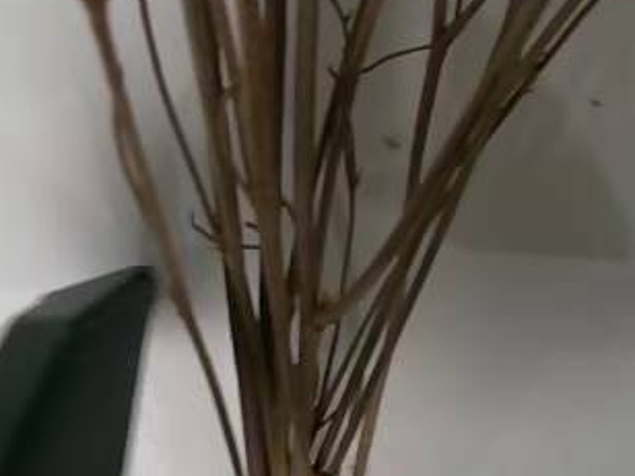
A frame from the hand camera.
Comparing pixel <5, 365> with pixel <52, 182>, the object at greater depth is pixel <52, 182>.
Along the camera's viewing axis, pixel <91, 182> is 11.0cm out.
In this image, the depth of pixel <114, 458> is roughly 8.8cm.
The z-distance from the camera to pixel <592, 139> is 11.3cm.
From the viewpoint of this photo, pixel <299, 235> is 10.0cm away.
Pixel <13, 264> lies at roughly 11.5cm from the camera.
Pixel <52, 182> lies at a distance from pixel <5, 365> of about 4.2cm.
